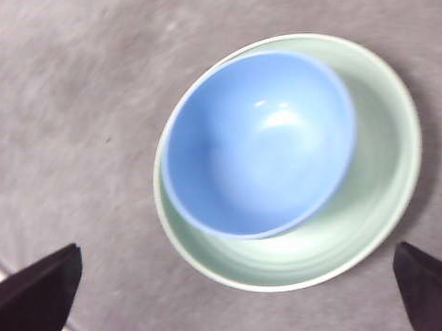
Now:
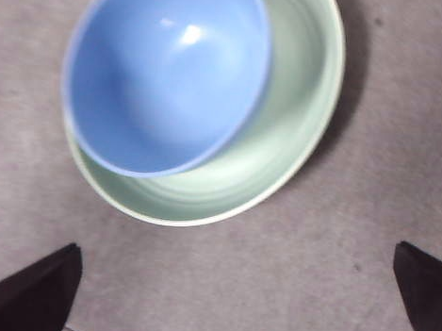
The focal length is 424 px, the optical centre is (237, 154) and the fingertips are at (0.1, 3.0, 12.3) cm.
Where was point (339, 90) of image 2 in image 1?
[412, 190]
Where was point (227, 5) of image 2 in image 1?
[315, 98]
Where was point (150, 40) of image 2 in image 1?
[241, 117]
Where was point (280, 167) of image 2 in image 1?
[345, 253]
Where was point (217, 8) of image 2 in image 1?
[306, 99]
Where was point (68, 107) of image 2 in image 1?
[164, 163]
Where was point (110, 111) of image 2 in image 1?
[198, 172]
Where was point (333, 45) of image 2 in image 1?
[408, 148]
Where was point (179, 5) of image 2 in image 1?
[273, 92]
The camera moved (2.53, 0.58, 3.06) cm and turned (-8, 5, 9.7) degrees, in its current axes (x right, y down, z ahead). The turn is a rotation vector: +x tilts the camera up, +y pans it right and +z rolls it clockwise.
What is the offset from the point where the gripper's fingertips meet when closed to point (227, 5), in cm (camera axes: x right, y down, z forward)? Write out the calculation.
Same point in image 1: (315, 98)
Lens distortion: small
Without the rotation = (315, 98) rotated by (8, -5, -9.7) degrees = (263, 28)
Parallax in x = 263 - 227 = 36 px
Pixels from centre = 263 - 237 = 26 px
Depth = (focal length × move right - pixels from centre × move ahead) / parallax = (424 × 2.53 - 26 × 3.06) / 36 = (1072.72 - 79.56) / 36 = 993.16 / 36 = 27.6 cm
Right of the camera = (x - centre x) × depth / focal length = (227 - 237) × 27.6 / 424 = -0.7 cm
Down from the camera = (y - centre y) × depth / focal length = (5 - 154) × 27.6 / 424 = -9.7 cm
From the fingertips = (right, down, depth) - fingertips = (-0.7, -9.7, 27.6) - (0.1, 3.0, 12.3) = (-0.8, -12.7, 15.3) cm
Would the fingertips close on that exact spot? no
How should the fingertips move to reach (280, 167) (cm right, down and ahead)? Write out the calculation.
Same point in image 1: (345, 253)
Lens distortion: small
Without the rotation = (345, 253) rotated by (8, -5, -9.7) degrees = (314, 175)
Parallax in x = 314 - 280 = 34 px
Pixels from centre = 314 - 237 = 77 px
Depth = (focal length × move right - pixels from centre × move ahead) / parallax = (424 × 2.53 - 77 × 3.06) / 34 = (1072.72 - 235.62) / 34 = 837.1 / 34 = 24.6 cm
Right of the camera = (x - centre x) × depth / focal length = (280 - 237) × 24.6 / 424 = 2.5 cm
Down from the camera = (y - centre y) × depth / focal length = (167 - 154) × 24.6 / 424 = 0.8 cm
From the fingertips = (right, down, depth) - fingertips = (2.5, 0.8, 24.6) - (0.1, 3.0, 12.3) = (2.4, -2.2, 12.3) cm
Would the fingertips close on that exact spot? no
